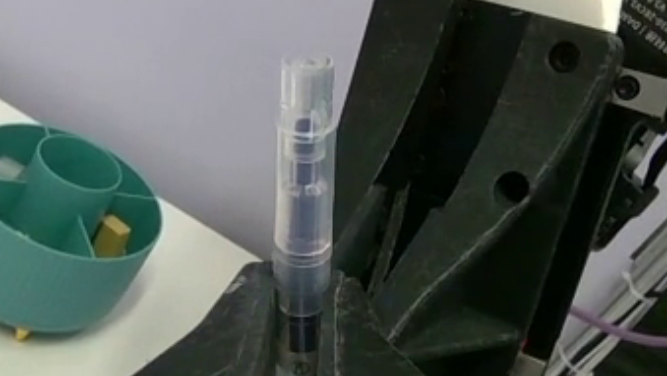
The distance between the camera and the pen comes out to 11.5 centimetres.
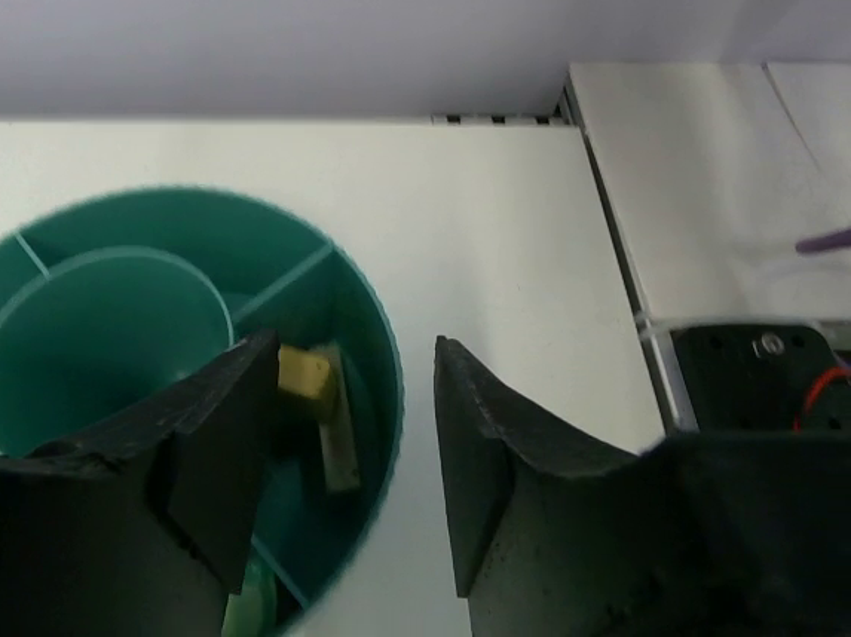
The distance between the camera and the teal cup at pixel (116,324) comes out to 16.8 centimetres.
